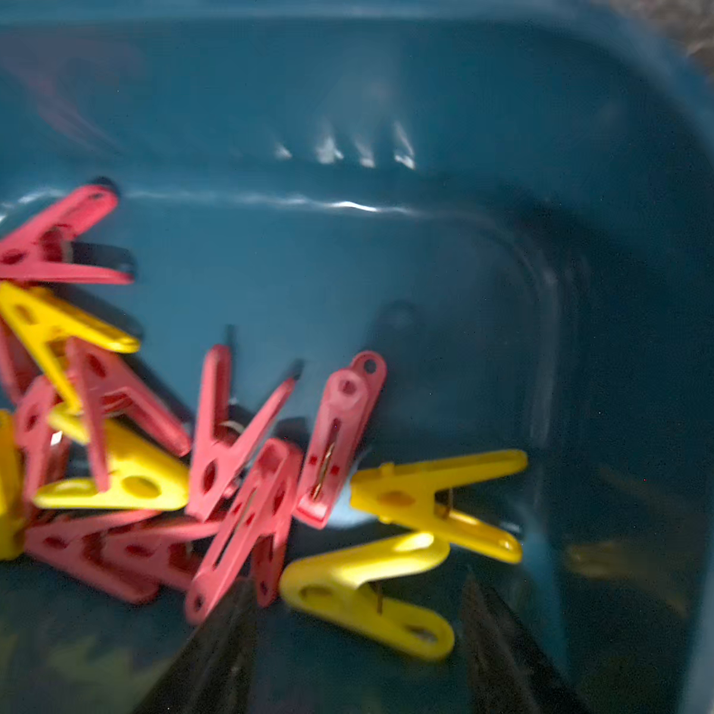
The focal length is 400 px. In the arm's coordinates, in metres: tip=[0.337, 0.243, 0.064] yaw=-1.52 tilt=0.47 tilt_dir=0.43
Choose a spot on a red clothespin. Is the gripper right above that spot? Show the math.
Red clothespin: pixel (351, 390)
Where the gripper would land: (380, 526)
Error right in the image ≈ -0.006 m
Error up in the image ≈ 0.044 m
Image right, in the arm's axes = (cos(yaw), sin(yaw)) = (cos(-1.52), sin(-1.52)) = (0.051, -0.999)
Image up, in the arm's axes = (-sin(yaw), cos(yaw)) = (0.999, 0.051)
Move = error right · image right + error up · image up = -0.006 · (0.051, -0.999) + 0.044 · (0.999, 0.051) = (0.044, 0.008) m
Target = tip + move = (0.337, 0.243) + (0.044, 0.008) = (0.381, 0.251) m
Length of the move = √(0.044² + 0.008²) = 0.045 m
Lined up (within 0.02 m)? 0.045 ≥ 0.02, so no
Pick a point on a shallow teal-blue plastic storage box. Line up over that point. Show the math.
Shallow teal-blue plastic storage box: pixel (459, 187)
Where the gripper would land: (380, 526)
Error right in the image ≈ 0.024 m
Error up in the image ≈ 0.098 m
Image right, in the arm's axes = (cos(yaw), sin(yaw)) = (cos(-1.52), sin(-1.52)) = (0.051, -0.999)
Image up, in the arm's axes = (-sin(yaw), cos(yaw)) = (0.999, 0.051)
Move = error right · image right + error up · image up = 0.024 · (0.051, -0.999) + 0.098 · (0.999, 0.051) = (0.099, -0.019) m
Target = tip + move = (0.337, 0.243) + (0.099, -0.019) = (0.436, 0.224) m
Length of the move = √(0.099² + (-0.019)²) = 0.101 m
Lined up before moving (within 0.02 m)? 0.101 ≥ 0.02, so no
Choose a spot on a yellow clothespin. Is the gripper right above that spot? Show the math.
Yellow clothespin: pixel (323, 588)
Where the gripper would land: (380, 526)
Error right in the image ≈ -0.019 m
Error up in the image ≈ -0.021 m
Image right, in the arm's axes = (cos(yaw), sin(yaw)) = (cos(-1.52), sin(-1.52)) = (0.051, -0.999)
Image up, in the arm's axes = (-sin(yaw), cos(yaw)) = (0.999, 0.051)
Move = error right · image right + error up · image up = -0.019 · (0.051, -0.999) + (-0.021) · (0.999, 0.051) = (-0.022, 0.018) m
Target = tip + move = (0.337, 0.243) + (-0.022, 0.018) = (0.315, 0.261) m
Length of the move = √((-0.022)² + 0.018²) = 0.028 m
Lined up (within 0.02 m)? 0.028 ≥ 0.02, so no
